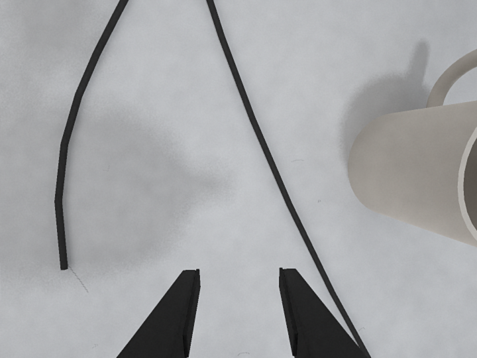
Quick one: lateral offset from the jaws to the mug? I need it in centimetres.
right by 9.5
how much to nudge the hand left or right for the spot at 97,333
I need it in centimetres.
left by 9.5
What forward distance along the tool axis separates the fingertips from the mug? I need it in centimetres.
5.7
how far the spot at 345,58 from gripper fingers
I need it in centimetres.
17.9
Along the viewing direction, how far away is the spot at 407,207? I need it in centimetres.
17.8
Checking: how far is the spot at 97,333 from my camera right now? I need it in centimetres.
20.8
How far laterally do the gripper fingers have to travel to be aligned with the spot at 407,207? I need it in centimetres.
right by 9.7
Up or down, and how much, to bring the fingers in line with the mug in the wrist camera picture? I need it in centimetres.
up by 2.7
